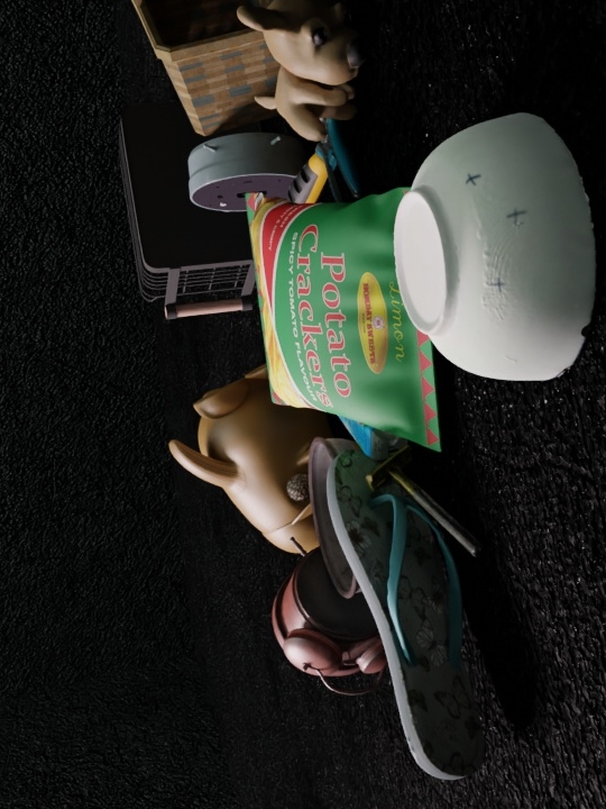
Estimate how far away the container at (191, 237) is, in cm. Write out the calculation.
Opposite edges: (166, 103), (199, 316)
Physical size across the line of sight ≈ 26.1 cm
Size in pixels = √((199 - 166)² + (316 - 103)²) = 216 px
Focal length ≈ 1030 px
Distance = focal length × physical size / size in pixels = 1030 × 26.1 / 216 = 124.5 cm
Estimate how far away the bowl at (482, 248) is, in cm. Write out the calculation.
Opposite edges: (506, 115), (506, 381)
Physical size across the line of sight ≈ 15.2 cm
Size in pixels = 381 - 115 = 266 px
Distance = focal length × physical size / size in pixels = 1030 × 15.2 / 266 = 58.9 cm
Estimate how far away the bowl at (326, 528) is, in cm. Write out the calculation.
Opposite edges: (344, 438), (339, 594)
Physical size across the line of sight ≈ 14.0 cm
Size in pixels = √((344 - 339)² + (594 - 438)²) = 156 px
Distance = focal length × physical size / size in pixels = 1030 × 14.0 / 156 = 92.4 cm
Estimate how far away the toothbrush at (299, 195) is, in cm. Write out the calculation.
Opposite edges: (249, 230), (328, 155)
Physical size across the line of sight ≈ 10.9 cm
Size in pixels = √((328 - 249)² + (230 - 155)²) = 109 px
Distance = focal length × physical size / size in pixels = 1030 × 10.9 / 109 = 103.0 cm
